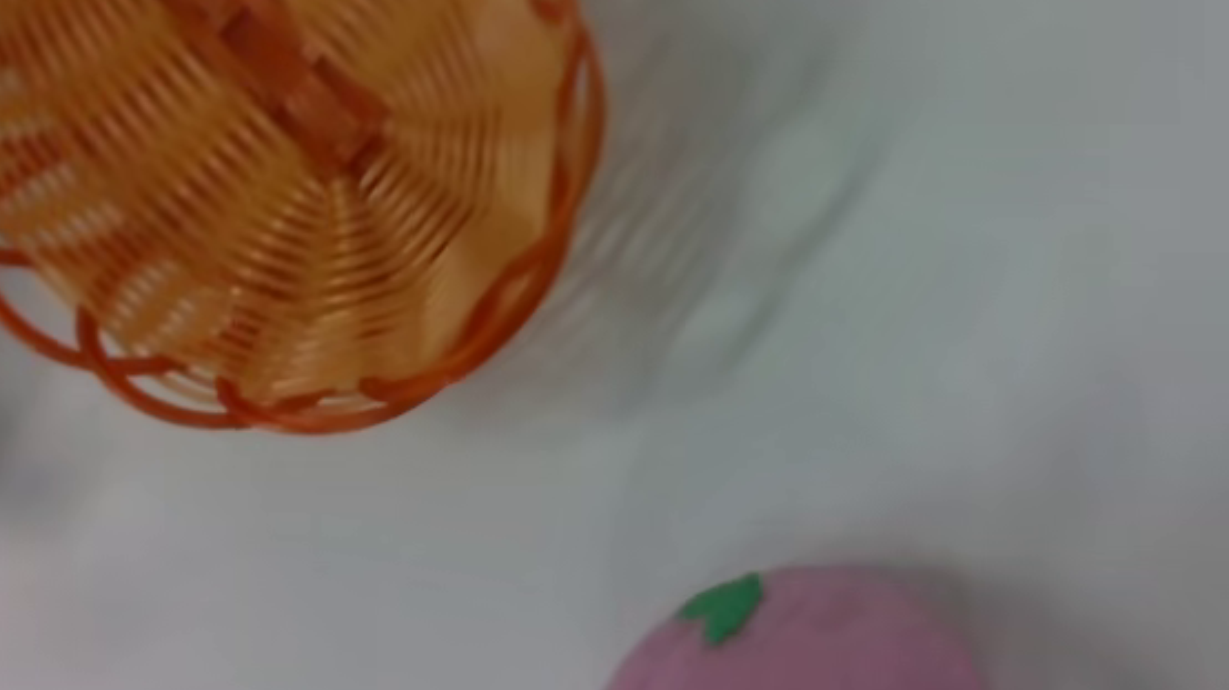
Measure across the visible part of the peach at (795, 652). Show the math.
True size ~ 5.0 cm
Edge pixels: (633, 652), (970, 652)
Size in pixels = 970 - 633 = 337 px
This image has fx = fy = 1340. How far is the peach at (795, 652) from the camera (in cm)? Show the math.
Depth = focal length * true size / size in pixels = 1340 * 5.0 / 337 = 19.9 cm
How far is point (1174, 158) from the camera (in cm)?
22.6
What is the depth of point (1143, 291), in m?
0.224
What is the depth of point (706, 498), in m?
0.238
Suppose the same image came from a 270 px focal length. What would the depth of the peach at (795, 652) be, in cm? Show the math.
Depth = focal length * true size / size in pixels = 270 * 5.0 / 337 = 4.0 cm
